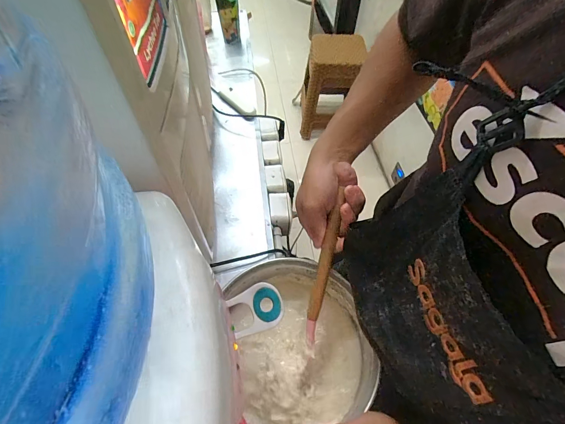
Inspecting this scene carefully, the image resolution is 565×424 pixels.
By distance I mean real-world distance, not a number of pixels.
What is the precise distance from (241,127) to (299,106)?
4.671ft

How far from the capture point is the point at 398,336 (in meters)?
0.326

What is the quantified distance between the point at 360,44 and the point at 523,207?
1.850 metres

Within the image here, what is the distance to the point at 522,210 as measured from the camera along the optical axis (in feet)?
0.644

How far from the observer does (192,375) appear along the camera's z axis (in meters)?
0.185

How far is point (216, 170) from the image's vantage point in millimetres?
750

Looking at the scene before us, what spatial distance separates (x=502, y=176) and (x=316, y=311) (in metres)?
0.285

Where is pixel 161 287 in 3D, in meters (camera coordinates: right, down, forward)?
(-0.080, 0.049, 0.207)

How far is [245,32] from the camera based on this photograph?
102.4 cm

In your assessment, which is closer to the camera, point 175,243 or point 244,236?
point 175,243

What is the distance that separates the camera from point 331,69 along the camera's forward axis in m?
1.654

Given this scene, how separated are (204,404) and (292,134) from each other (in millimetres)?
1951

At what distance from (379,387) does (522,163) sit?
305mm

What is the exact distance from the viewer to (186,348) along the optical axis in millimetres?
192

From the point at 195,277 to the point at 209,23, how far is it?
1.062 metres

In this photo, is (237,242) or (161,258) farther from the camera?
(237,242)

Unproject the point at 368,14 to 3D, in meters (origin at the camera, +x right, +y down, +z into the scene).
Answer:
(0.453, -1.040, 1.665)

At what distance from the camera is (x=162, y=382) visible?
178mm

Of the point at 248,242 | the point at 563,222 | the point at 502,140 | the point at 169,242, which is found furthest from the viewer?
the point at 248,242

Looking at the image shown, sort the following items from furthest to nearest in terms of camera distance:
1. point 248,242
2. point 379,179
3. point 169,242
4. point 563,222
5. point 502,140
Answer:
point 379,179 > point 248,242 > point 169,242 > point 502,140 > point 563,222

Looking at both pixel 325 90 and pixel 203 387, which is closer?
pixel 203 387

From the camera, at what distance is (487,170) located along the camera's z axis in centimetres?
21.1

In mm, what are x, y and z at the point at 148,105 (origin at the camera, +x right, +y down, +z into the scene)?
(-116, -92, 273)
